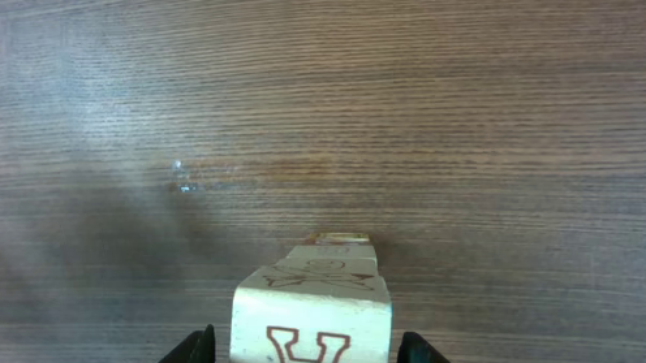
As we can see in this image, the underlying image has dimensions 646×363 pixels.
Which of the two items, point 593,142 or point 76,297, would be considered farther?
point 76,297

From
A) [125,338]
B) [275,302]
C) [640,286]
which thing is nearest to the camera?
[275,302]

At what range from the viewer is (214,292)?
233mm

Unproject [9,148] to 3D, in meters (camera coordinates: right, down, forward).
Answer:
(-0.188, -0.020, 0.245)

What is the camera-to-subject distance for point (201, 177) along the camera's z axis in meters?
0.235

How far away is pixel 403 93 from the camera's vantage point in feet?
0.744

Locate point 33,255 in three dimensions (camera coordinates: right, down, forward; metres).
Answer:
(-0.173, 0.044, 0.242)

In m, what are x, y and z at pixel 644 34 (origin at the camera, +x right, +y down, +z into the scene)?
(0.160, -0.073, 0.218)

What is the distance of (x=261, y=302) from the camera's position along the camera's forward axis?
3.12 inches

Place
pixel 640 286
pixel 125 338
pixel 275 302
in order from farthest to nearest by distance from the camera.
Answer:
pixel 125 338 → pixel 640 286 → pixel 275 302

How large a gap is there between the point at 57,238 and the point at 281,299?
220 millimetres

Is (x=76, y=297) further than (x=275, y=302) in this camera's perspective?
Yes

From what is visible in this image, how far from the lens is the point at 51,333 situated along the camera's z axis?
0.240 metres

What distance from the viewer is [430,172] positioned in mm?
225

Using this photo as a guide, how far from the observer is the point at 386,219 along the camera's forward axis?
0.742ft

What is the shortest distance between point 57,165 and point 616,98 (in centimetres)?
30.6

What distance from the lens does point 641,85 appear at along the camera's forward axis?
21.8cm

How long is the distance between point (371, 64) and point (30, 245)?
22.5cm

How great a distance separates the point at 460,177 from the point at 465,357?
95 millimetres

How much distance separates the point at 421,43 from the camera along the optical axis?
0.227m

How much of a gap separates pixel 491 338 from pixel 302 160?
0.137 meters

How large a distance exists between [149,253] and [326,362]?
0.187 metres

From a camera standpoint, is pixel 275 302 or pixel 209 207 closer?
pixel 275 302
